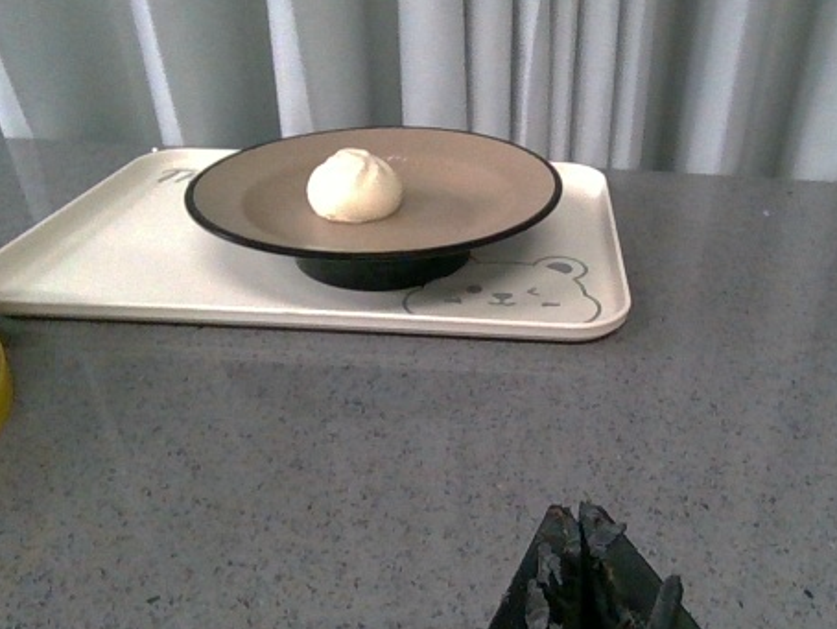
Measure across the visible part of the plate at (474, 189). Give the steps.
Physical size ≈ 20.7 cm
Edge pixels: (187, 208), (554, 208)
Size in pixels = 554 − 187 = 367 px
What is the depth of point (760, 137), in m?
0.654
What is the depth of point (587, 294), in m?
0.440
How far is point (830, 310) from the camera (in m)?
0.435
